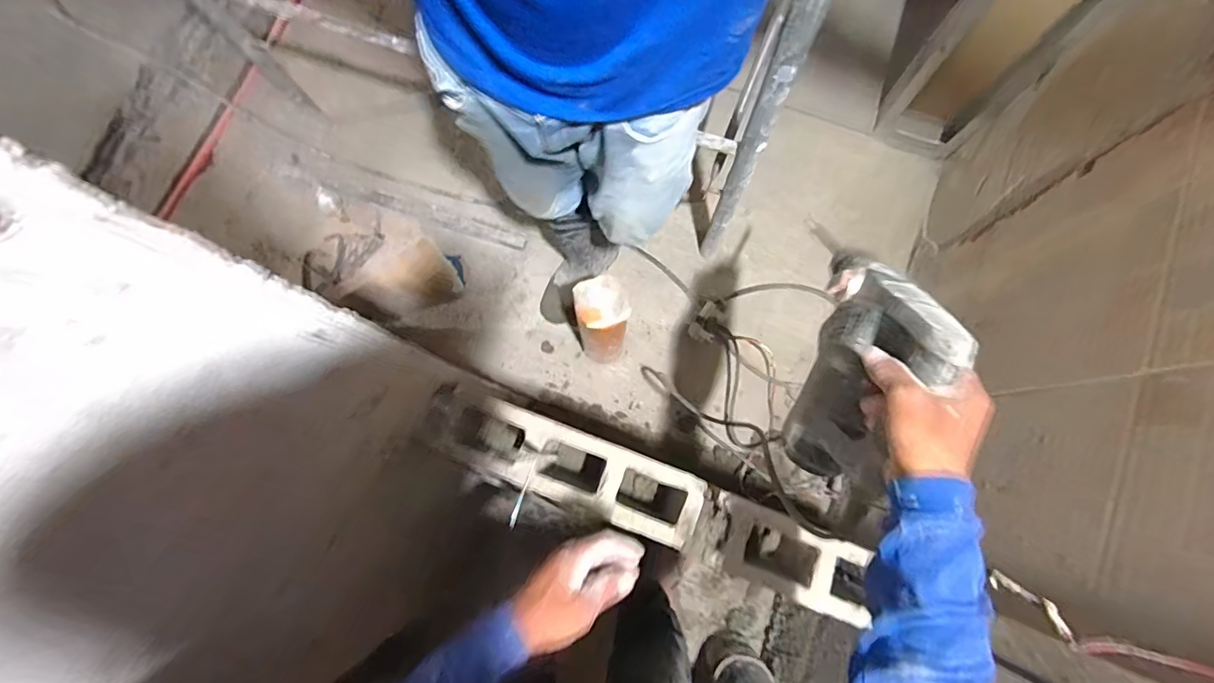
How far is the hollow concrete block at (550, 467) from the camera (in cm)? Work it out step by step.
Endpoints: (429, 412), (699, 518)
Actual size ≈ 42.7 cm
Size in the image = √((699 - 429)² + (518 - 412)²) = 290 px
Focal length ≈ 520 px
Distance from the camera = focal length × actual size / size in the image = 520 × 42.7 / 290 = 76.6 cm
